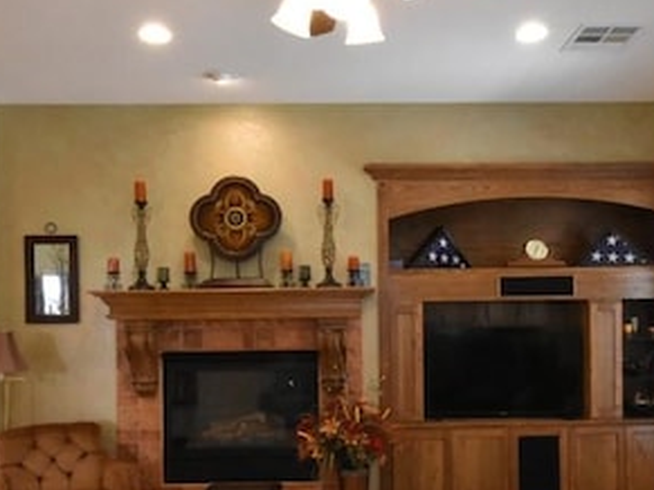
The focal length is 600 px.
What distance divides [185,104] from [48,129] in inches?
38.9

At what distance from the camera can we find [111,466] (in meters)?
3.72

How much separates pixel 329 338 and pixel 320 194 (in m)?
1.03

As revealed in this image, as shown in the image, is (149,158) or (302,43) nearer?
(302,43)

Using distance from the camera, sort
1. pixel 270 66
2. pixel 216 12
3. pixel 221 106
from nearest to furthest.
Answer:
1. pixel 216 12
2. pixel 270 66
3. pixel 221 106

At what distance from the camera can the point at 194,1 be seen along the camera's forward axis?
303 cm

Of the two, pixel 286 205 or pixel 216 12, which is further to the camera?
pixel 286 205

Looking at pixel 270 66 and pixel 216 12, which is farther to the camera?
pixel 270 66

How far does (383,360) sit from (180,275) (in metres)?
1.57

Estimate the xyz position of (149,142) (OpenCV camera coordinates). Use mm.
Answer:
(-1248, -699, 4472)

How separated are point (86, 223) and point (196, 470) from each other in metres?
1.93

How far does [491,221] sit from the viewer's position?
15.5ft

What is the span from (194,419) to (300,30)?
10.0 feet

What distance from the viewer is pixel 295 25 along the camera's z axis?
6.84ft

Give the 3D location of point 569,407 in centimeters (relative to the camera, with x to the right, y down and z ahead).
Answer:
(179, 121, 419)

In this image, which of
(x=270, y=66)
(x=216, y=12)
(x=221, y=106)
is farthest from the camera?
(x=221, y=106)

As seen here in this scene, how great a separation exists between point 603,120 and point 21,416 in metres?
4.70

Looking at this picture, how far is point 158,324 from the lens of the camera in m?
4.24

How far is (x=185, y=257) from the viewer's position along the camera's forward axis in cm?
431

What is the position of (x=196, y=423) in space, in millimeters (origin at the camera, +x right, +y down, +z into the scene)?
(-930, 1306, 4275)

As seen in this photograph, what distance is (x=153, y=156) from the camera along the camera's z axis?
4464mm

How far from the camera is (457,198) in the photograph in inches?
169

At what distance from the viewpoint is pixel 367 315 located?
4.26 meters
